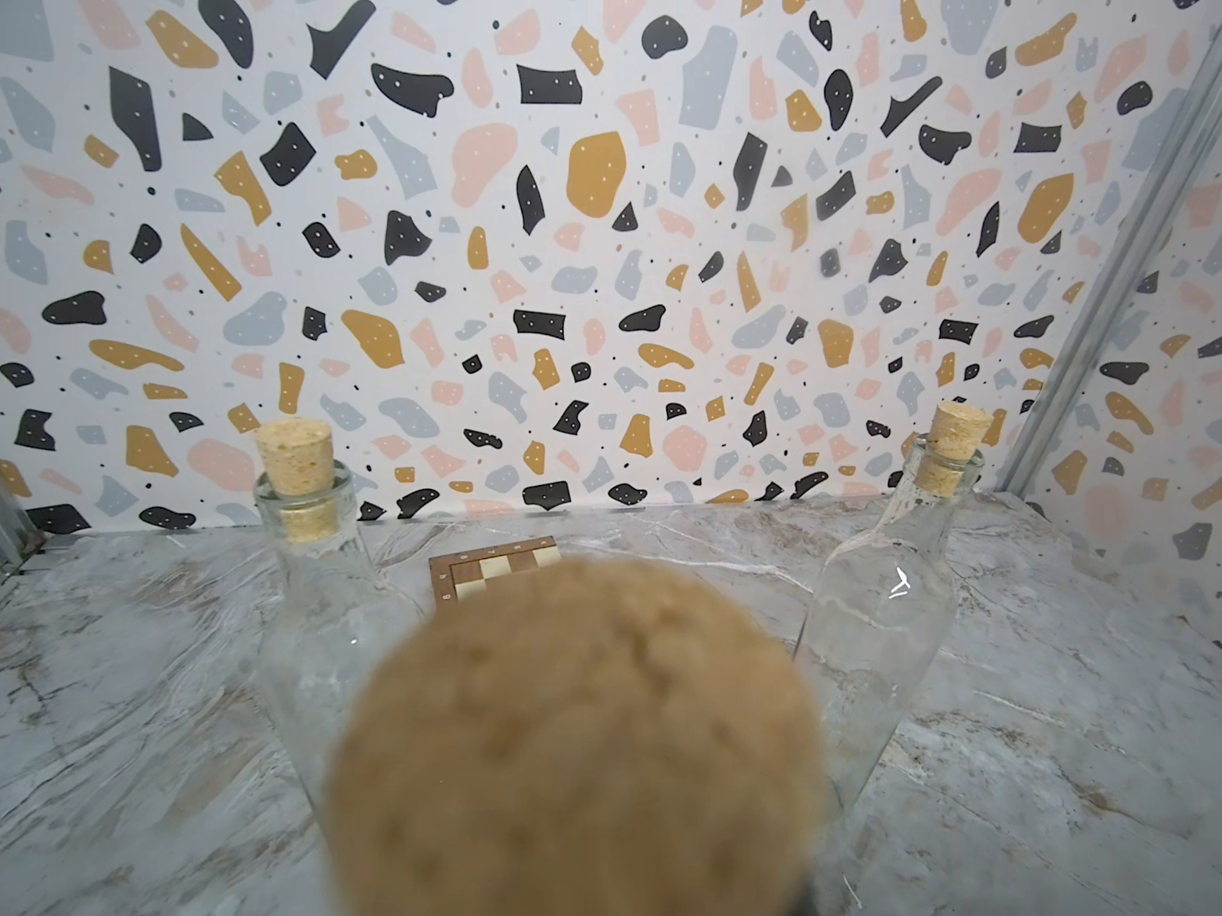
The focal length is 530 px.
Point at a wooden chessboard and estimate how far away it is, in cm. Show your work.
Position in the image: (467, 570)
Endpoints: (432, 583), (553, 539)
Span in the image = √((553 − 432)² + (583 − 539)²) = 129 px
Actual span ≈ 11.8 cm
Depth = focal length × actual span / span in the image = 530 × 11.8 / 129 = 48.5 cm
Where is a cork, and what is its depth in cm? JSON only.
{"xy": [959, 425], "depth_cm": 22.6}
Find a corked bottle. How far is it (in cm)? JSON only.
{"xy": [884, 593], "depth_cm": 26.5}
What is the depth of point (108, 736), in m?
0.37
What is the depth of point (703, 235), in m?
0.53
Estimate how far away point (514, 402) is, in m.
0.58
